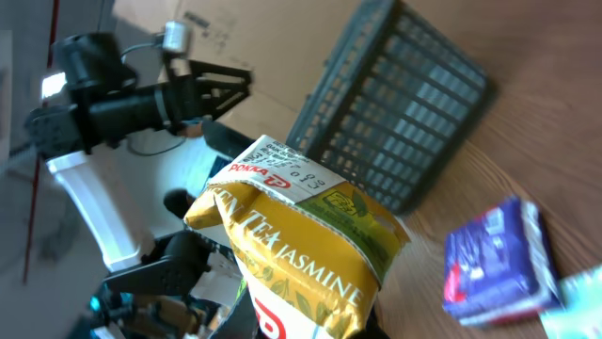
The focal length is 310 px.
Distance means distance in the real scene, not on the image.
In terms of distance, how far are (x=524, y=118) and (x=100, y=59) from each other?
24.37 inches

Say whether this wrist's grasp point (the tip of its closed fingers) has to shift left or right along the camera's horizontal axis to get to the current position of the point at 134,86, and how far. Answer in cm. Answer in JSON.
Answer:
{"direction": "left", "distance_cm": 21.4}

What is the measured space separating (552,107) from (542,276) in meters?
0.27

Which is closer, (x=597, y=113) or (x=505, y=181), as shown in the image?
(x=597, y=113)

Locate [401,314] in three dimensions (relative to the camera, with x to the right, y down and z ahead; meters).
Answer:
(0.183, 0.258, 0.537)

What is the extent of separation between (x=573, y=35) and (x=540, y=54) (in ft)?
0.15

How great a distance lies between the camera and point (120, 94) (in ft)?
1.27

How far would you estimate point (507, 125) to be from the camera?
20.04 inches

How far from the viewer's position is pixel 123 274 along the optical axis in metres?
0.44

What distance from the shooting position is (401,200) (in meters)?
0.65

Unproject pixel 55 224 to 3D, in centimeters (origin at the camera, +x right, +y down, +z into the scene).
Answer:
(-315.0, 73.4, 392.7)

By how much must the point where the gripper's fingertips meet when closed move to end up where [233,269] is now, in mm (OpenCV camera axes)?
(-103, 128, 393)

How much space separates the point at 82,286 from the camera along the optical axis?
4.01m

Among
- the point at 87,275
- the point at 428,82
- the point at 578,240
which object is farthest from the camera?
the point at 87,275

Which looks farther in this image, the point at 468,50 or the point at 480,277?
the point at 468,50

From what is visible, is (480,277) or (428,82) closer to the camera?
(480,277)

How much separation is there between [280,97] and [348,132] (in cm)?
45.0

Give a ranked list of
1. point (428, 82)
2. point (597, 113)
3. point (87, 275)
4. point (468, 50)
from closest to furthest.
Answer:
point (597, 113) < point (428, 82) < point (468, 50) < point (87, 275)

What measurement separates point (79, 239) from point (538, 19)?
5009 millimetres

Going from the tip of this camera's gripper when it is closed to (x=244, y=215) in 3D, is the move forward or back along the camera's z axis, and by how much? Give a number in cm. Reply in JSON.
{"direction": "back", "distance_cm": 1.9}

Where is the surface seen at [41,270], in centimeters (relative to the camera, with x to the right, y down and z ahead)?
(-335.1, 134.1, 394.8)

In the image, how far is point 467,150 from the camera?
57.0 centimetres

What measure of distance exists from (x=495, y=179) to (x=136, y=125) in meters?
0.54

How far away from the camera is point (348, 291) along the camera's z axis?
6.3 cm

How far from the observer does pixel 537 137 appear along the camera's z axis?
1.470ft

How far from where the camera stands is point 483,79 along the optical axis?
1.817 ft

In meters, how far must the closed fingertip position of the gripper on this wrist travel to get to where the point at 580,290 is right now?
0.36
